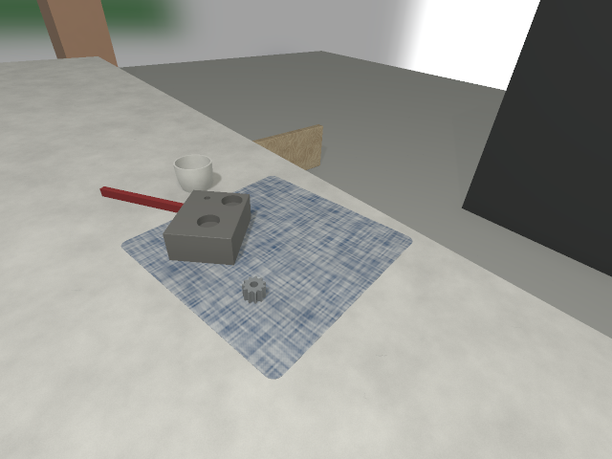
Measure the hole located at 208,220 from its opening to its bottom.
10 mm
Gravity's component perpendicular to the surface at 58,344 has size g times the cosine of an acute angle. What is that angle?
0°
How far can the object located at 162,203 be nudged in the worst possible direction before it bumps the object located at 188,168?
43 mm
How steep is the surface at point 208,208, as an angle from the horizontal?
0°
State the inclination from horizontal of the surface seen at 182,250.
90°
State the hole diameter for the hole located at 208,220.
27 mm
